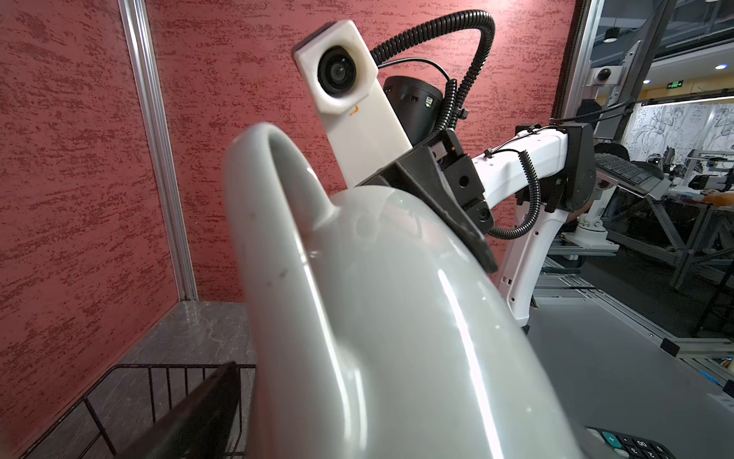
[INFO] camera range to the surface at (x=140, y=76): 0.589 m
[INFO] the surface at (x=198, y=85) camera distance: 0.624 m
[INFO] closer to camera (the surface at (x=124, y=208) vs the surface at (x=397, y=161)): the surface at (x=397, y=161)
